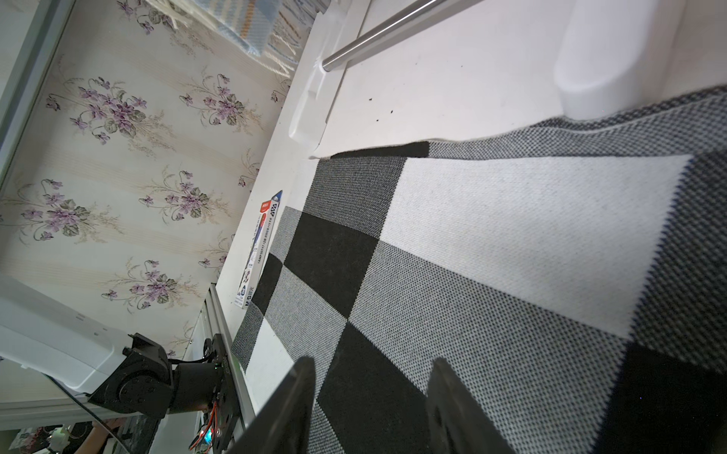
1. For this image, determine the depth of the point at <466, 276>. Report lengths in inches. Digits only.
5.9
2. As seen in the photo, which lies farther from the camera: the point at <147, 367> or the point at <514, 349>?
point at <147, 367>
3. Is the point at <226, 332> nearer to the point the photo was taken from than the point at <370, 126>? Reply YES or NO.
NO.
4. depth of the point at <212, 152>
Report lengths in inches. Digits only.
24.6
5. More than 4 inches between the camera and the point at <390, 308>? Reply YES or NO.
YES.
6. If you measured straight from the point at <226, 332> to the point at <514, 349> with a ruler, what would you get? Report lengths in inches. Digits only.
19.9
